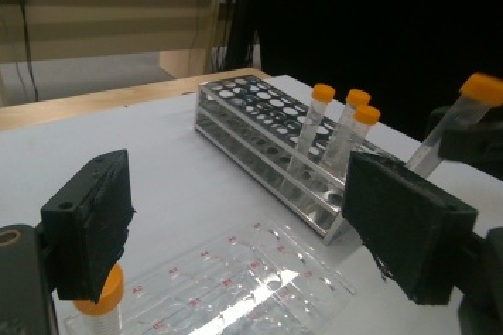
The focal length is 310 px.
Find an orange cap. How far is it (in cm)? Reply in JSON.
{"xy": [483, 88], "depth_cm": 17.1}
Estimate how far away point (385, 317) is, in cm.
25.8
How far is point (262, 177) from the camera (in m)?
0.365
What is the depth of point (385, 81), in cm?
109.0
